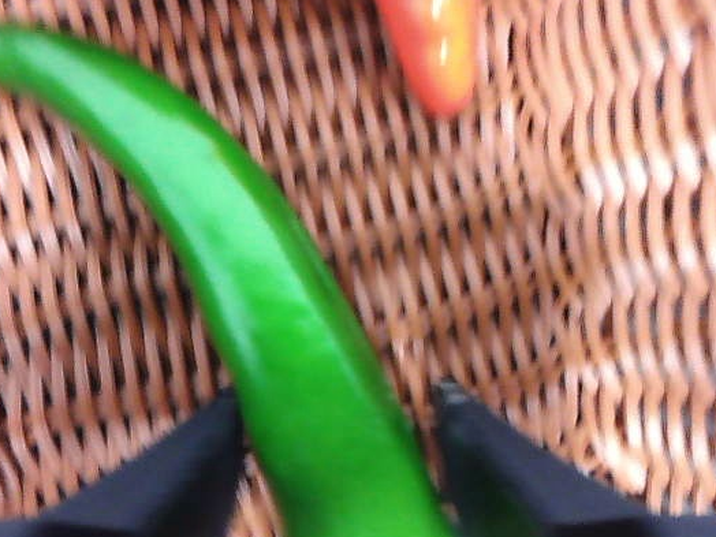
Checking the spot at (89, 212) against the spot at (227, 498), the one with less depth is the spot at (227, 498).
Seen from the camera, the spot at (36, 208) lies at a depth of 14.6 centimeters.
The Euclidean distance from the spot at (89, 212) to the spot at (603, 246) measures 12.0 centimeters.
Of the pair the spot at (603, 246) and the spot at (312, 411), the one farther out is the spot at (603, 246).
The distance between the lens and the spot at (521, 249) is 15.0 centimeters.
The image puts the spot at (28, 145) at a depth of 14.6 centimeters.
